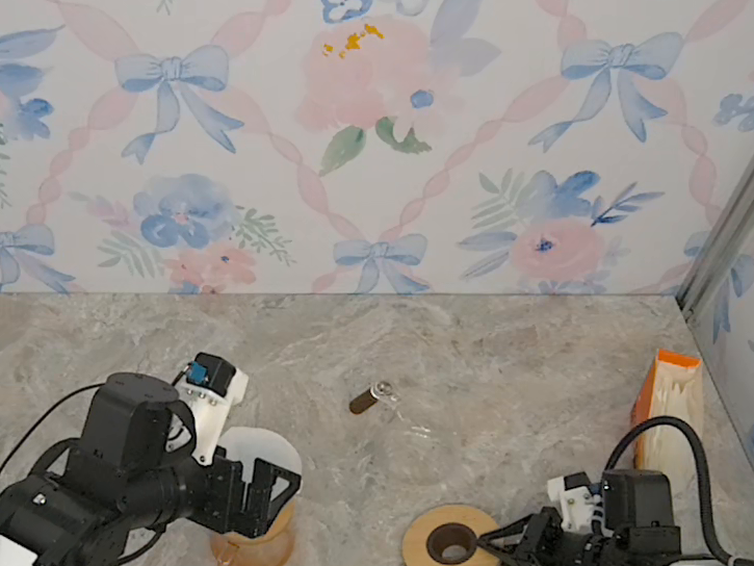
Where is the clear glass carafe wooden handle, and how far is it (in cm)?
(366, 396), 100.8 cm
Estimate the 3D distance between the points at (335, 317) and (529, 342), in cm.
29.8
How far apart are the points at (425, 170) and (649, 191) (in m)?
0.331
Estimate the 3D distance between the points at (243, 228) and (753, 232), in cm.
74.0
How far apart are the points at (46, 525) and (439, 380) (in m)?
0.731
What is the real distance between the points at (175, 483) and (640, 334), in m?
0.871
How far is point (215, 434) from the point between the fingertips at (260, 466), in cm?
10.7
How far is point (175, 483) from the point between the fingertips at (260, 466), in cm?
14.2
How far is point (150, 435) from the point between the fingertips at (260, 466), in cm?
20.1
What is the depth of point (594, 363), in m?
1.157
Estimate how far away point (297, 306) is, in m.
1.229
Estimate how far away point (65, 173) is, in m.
1.092
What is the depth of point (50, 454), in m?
0.589
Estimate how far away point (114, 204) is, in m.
1.135
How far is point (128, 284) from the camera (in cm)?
124.1
